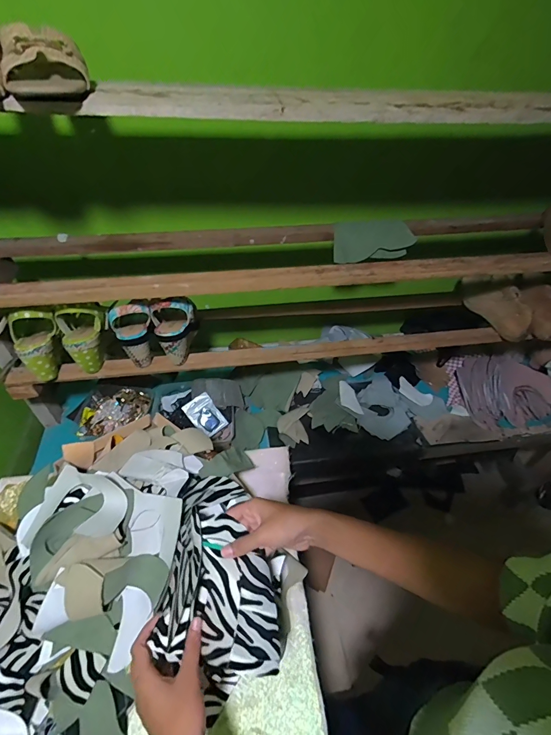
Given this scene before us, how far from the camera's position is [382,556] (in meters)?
0.412

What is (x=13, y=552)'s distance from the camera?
568 millimetres

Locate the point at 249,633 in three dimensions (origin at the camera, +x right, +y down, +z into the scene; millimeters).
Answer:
(-28, 282, 389)

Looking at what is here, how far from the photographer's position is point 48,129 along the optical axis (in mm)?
734

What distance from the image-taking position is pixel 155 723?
14.04 inches

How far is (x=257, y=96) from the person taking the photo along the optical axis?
52.0 centimetres

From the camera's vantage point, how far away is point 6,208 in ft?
2.772

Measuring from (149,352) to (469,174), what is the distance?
3.226 ft

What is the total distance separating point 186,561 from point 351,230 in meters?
0.711

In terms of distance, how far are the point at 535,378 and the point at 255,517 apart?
991mm

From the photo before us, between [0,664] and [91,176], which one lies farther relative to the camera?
[91,176]

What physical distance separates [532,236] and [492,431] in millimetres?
583

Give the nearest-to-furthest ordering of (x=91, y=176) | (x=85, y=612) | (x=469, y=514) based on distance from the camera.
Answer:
(x=85, y=612), (x=91, y=176), (x=469, y=514)

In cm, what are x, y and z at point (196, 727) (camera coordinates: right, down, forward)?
(-7.6, 34.4, 35.0)

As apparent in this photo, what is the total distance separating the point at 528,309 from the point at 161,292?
0.766 m

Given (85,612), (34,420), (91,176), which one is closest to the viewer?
(85,612)

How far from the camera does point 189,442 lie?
2.100ft

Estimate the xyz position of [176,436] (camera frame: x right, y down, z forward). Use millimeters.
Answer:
(-174, 122, 646)

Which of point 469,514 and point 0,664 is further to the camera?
point 469,514

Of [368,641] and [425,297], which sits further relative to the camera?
[368,641]

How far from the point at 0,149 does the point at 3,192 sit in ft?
0.317

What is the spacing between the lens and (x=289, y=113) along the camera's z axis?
19.04 inches

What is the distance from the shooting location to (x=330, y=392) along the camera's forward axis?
104.2cm
